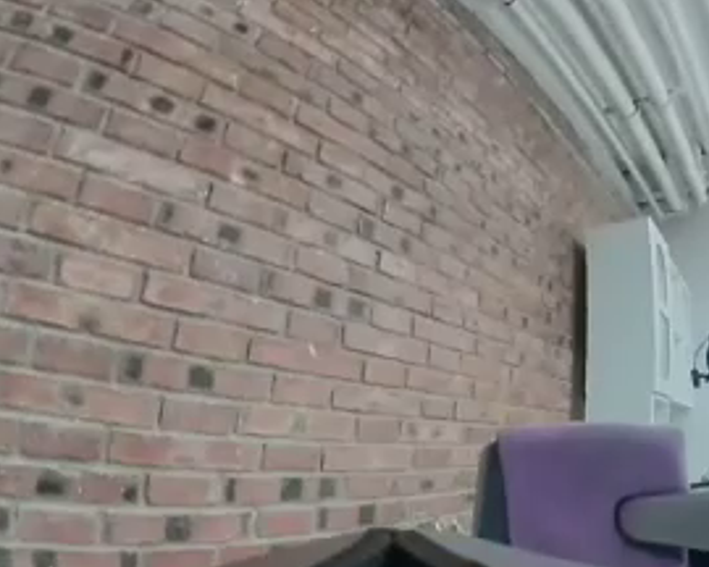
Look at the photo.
Input: How big is the depth gap between the spot at pixel [421, 95] and the spot at pixel [235, 221]? Roughly is fine. Don't use digits.
Output: Thirty-seven centimetres
Input: How big is the depth gap between the spot at pixel [689, 418] and the spot at pixel [408, 497]? Roughly is fine. Don't use digits.
Output: Ninety-three centimetres
Input: How big is the depth gap between the spot at pixel [571, 339] and the spot at pixel [547, 468]? Roughly is fine. Don't use digits.
Output: One hundred twenty-one centimetres
Input: Compute the norm of the vector from the spot at pixel [547, 468] to the spot at pixel [421, 95]. Roughly is fine. Don't use digits.
Output: One hundred five centimetres
Input: Find the distance between the spot at pixel [689, 418] and the spot at pixel [408, 497]. Roughly is fine. Don't use digits.
Output: Two hundred four centimetres
Input: What's the distance from my viewpoint to the spot at pixel [513, 124]? Roughly is fine. Don't use digits.
Output: One hundred thirty-seven centimetres
Input: From the spot at pixel [513, 124], how far is the spot at pixel [571, 339]? Roughly is fine. Don't use digits.
Output: Eighty-six centimetres
